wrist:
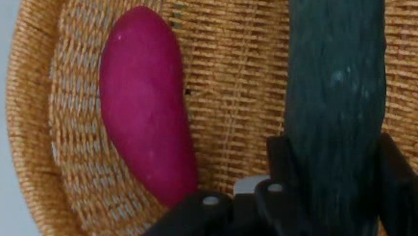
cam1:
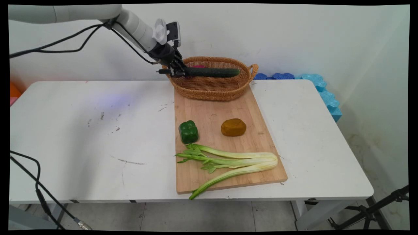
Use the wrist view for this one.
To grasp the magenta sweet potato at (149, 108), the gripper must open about 4.5 cm.
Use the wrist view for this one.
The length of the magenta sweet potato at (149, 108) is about 10.8 cm.
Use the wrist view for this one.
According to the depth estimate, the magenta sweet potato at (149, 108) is 31.3 cm from the camera.
